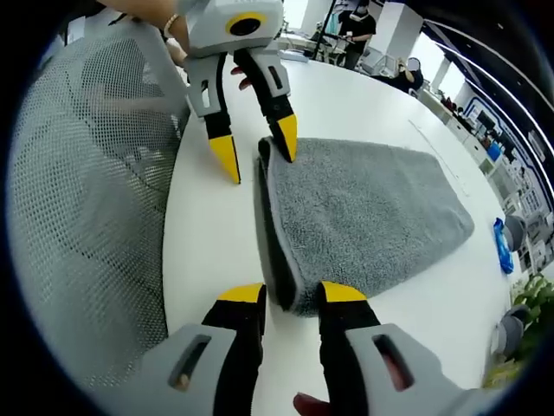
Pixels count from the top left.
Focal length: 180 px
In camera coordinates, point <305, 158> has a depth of 19.5 cm.
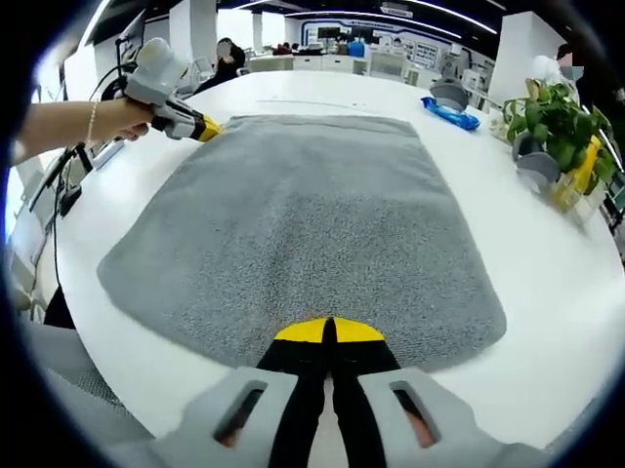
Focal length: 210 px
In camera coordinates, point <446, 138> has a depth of 32.2 cm.
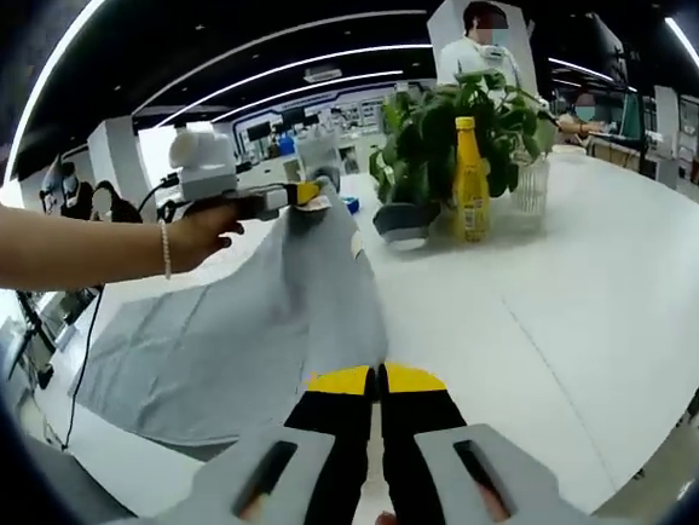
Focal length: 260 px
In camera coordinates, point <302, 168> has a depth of 265.5 cm.
